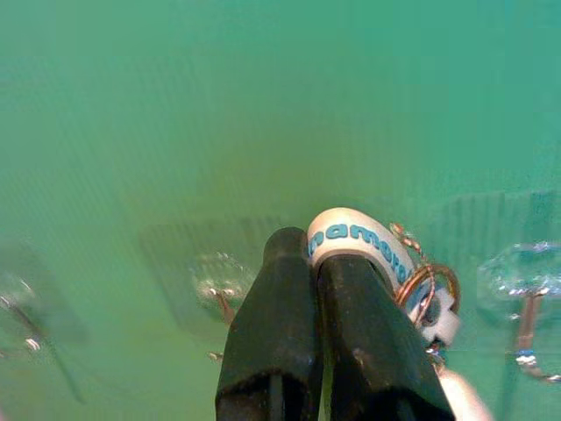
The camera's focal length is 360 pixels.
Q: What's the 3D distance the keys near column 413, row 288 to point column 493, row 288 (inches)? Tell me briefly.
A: approx 1.1 inches
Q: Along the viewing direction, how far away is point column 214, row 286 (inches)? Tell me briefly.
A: Somewhere near 5.3 inches.
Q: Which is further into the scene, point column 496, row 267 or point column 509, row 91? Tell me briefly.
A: Point column 496, row 267 is deeper.
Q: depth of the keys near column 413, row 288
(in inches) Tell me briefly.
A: It's about 3.9 inches away.
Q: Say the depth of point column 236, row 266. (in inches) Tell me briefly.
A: Maybe 5.0 inches.
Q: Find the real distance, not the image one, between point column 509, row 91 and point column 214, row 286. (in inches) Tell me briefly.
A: Around 4.3 inches.
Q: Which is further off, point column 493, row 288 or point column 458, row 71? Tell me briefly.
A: point column 493, row 288
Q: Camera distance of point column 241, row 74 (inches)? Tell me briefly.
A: Maybe 3.7 inches.
